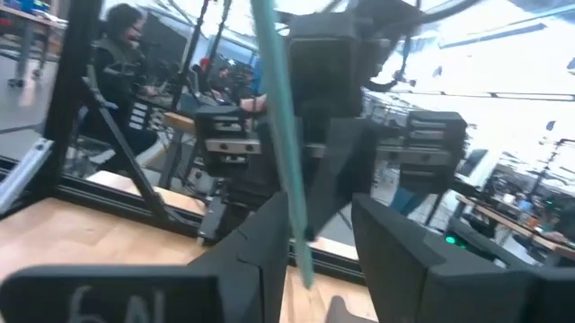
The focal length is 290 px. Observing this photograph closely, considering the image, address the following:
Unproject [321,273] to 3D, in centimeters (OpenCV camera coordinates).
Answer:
(7.4, 25.2, 64.9)

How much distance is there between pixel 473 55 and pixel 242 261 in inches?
199.66

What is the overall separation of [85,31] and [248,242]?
0.594m

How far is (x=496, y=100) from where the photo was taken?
401.3 centimetres

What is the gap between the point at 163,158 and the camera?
6.743 feet

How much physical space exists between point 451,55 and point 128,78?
14.257ft

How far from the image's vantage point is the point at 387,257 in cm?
7.6

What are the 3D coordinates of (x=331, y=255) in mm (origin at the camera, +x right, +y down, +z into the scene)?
(107, 236, 721)

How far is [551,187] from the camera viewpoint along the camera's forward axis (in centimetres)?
331.4

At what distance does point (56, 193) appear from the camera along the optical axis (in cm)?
55.4

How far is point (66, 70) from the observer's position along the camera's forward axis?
1.658 feet

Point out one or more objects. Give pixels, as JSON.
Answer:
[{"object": "pencil", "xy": [280, 135]}]

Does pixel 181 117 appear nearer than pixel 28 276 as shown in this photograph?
No

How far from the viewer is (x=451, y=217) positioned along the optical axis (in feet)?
11.992

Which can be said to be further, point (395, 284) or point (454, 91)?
point (454, 91)

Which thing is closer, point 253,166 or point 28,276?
point 28,276

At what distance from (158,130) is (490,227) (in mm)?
3719

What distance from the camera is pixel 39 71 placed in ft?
13.060
